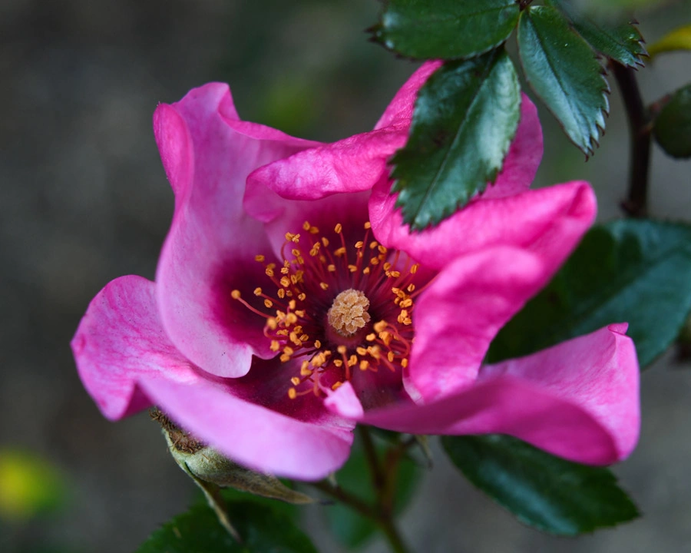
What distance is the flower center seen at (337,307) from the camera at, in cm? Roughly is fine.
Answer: 14 centimetres.
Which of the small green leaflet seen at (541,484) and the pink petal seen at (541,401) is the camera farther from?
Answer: The small green leaflet.
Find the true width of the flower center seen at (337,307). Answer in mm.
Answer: 21 millimetres.
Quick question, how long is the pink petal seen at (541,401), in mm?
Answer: 32 millimetres.
